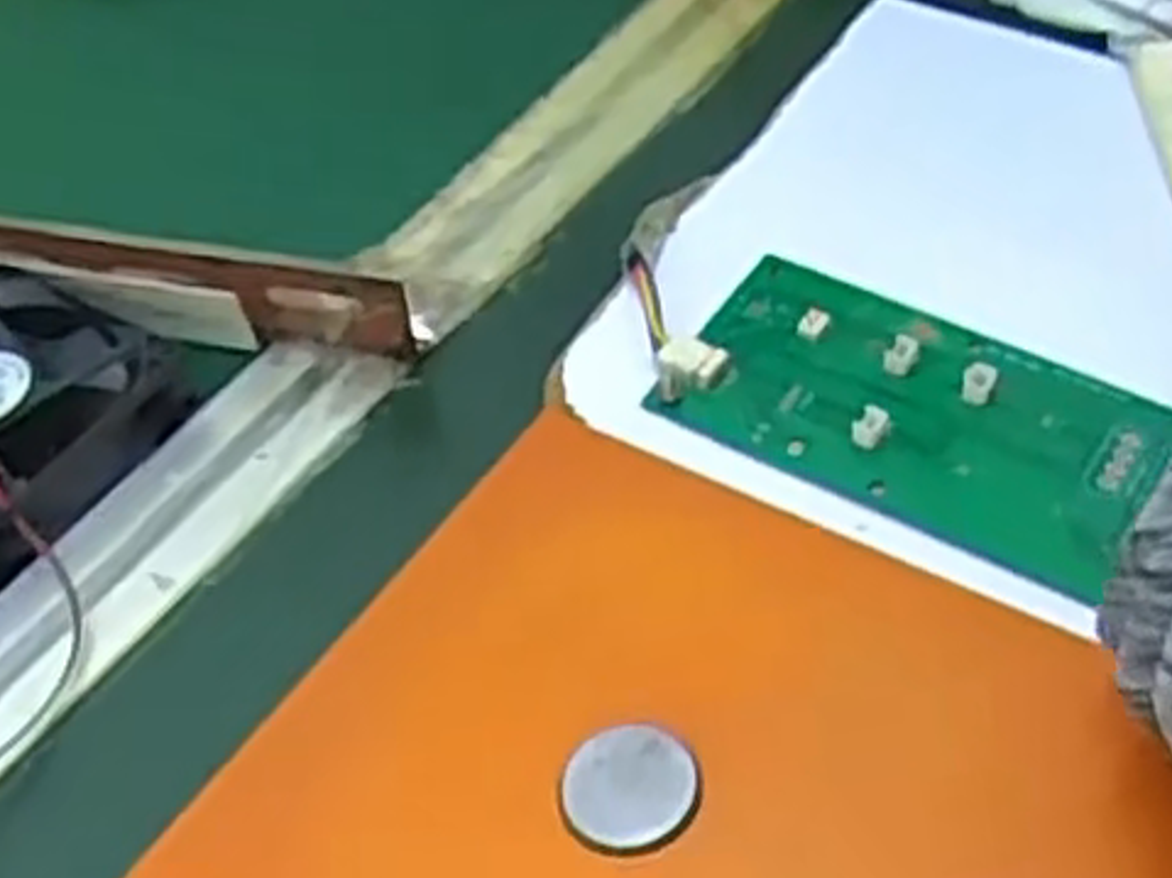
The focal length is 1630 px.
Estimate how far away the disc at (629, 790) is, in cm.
34.1
